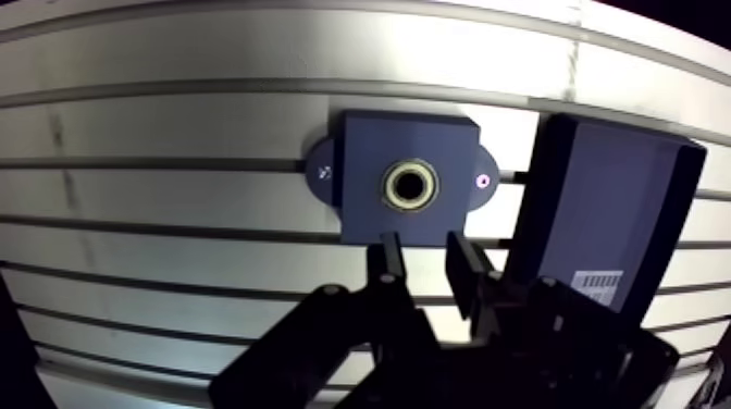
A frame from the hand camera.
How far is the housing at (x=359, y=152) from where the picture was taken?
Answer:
roughly 8.9 inches
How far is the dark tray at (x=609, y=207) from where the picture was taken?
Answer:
roughly 10.2 inches
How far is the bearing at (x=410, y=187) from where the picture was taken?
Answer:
roughly 9.2 inches
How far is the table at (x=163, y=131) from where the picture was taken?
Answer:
roughly 9.6 inches
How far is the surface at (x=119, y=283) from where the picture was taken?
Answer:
roughly 11.7 inches
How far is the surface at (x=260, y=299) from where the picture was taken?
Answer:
roughly 11.8 inches
